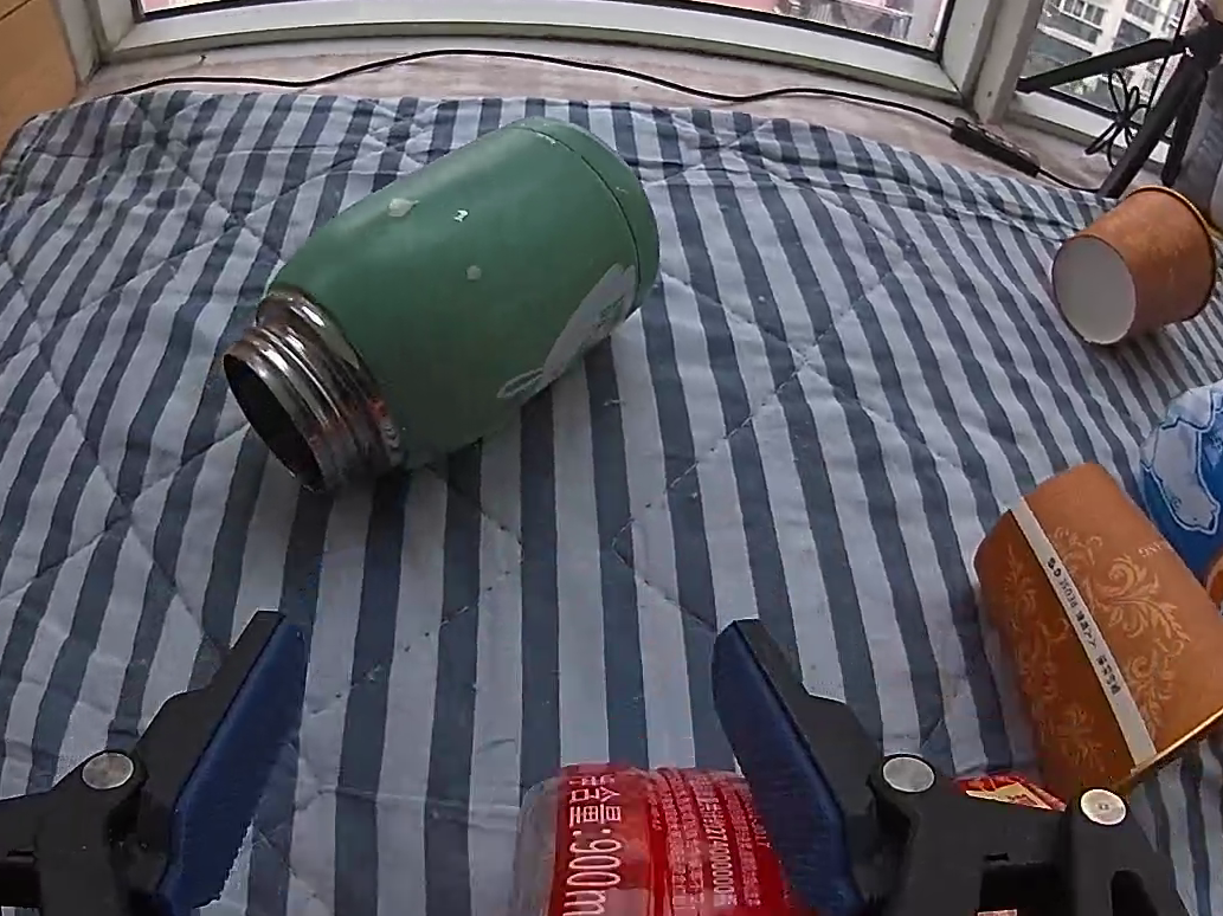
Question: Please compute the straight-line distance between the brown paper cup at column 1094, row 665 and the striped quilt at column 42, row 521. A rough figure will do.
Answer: About 12 inches

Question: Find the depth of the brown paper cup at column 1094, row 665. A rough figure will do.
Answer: About 5 inches

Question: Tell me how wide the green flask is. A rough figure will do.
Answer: About 3 inches

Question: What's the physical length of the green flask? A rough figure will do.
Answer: About 5 inches

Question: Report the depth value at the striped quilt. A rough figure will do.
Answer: About 8 inches

